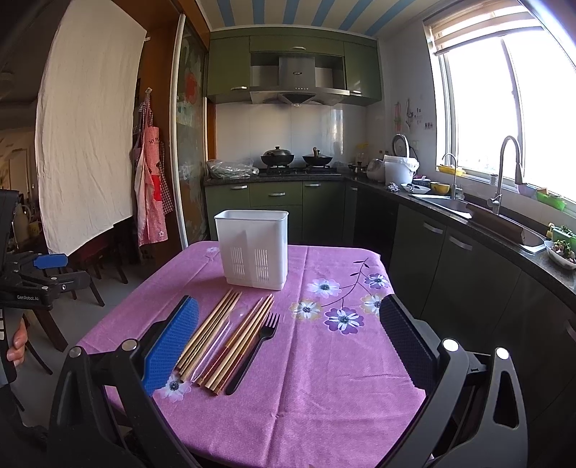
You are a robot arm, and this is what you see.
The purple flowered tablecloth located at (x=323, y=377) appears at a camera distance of twenty-six centimetres.
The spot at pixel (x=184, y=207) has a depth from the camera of one hundred forty-four centimetres.
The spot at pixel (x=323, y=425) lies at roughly nineteen centimetres from the camera.
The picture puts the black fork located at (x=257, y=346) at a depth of thirty-one centimetres.
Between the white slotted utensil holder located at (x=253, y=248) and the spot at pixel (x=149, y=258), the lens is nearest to the white slotted utensil holder located at (x=253, y=248).
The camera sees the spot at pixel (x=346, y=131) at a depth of two hundred twenty-nine centimetres.
